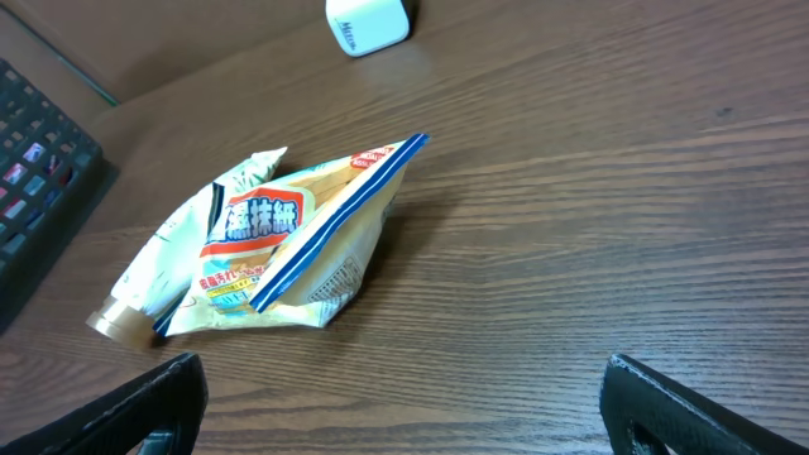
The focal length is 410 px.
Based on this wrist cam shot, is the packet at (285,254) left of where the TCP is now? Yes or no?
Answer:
yes
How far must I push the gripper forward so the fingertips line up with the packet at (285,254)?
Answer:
approximately 12.3 cm
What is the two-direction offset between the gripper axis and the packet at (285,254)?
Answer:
left 6.3 cm; down 3.5 cm
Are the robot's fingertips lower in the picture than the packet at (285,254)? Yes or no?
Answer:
yes
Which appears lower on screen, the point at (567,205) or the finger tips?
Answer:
the finger tips
